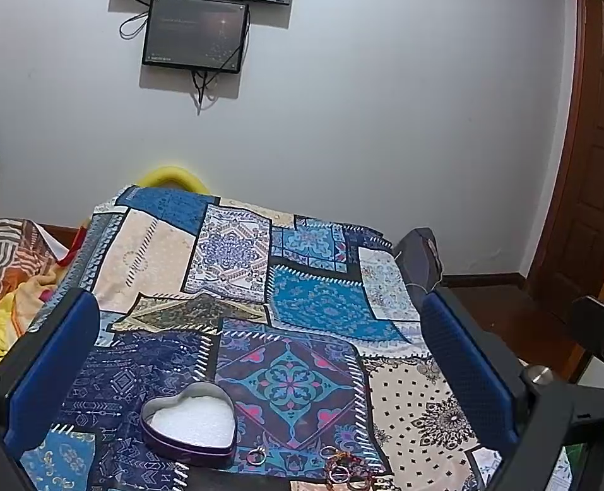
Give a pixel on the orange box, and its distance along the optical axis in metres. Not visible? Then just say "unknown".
unknown
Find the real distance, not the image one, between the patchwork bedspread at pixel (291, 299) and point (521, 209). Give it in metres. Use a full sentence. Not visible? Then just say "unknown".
Measured in 3D, the distance from the patchwork bedspread at pixel (291, 299) to point (521, 209) is 1.87 m.
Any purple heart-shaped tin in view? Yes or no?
yes
